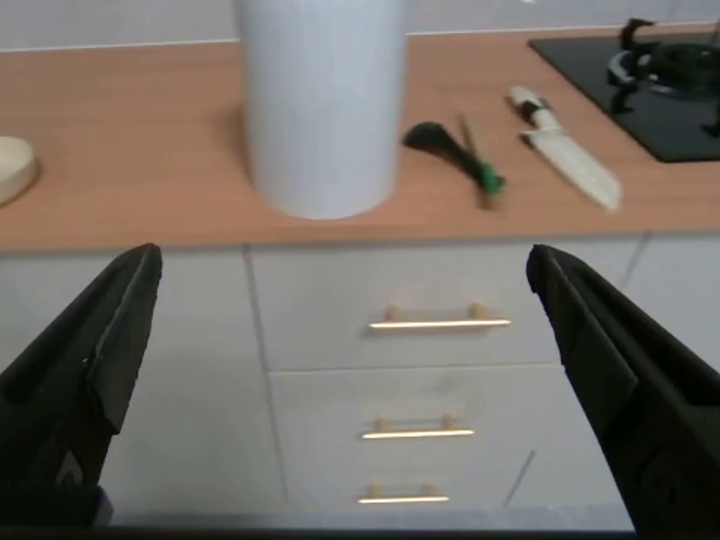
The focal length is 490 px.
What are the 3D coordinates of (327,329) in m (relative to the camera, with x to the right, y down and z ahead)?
(-0.037, 0.066, 0.542)

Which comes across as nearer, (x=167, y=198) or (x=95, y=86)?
(x=167, y=198)

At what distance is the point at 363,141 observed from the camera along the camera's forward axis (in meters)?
0.401

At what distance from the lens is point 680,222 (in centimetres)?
46.6

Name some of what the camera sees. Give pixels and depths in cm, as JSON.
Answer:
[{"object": "dark utensil", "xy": [456, 147], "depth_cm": 50.6}, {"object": "knife", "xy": [564, 146], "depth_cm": 53.0}, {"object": "holder", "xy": [321, 98], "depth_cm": 36.7}]

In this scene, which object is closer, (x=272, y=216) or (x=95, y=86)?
(x=272, y=216)

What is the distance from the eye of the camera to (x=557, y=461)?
2.608 feet

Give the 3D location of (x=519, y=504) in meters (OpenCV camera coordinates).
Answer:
(0.284, 0.423, 0.905)

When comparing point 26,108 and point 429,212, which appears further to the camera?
point 26,108

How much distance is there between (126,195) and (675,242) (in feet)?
1.746

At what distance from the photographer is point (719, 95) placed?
645 mm

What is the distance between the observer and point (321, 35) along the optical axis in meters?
0.338

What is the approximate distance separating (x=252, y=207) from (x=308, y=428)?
36.2 cm

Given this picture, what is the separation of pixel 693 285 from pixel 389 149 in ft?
1.168

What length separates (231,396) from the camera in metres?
0.619

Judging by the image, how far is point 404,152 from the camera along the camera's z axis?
530 millimetres

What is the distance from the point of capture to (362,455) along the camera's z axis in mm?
739

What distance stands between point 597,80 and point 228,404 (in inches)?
25.85
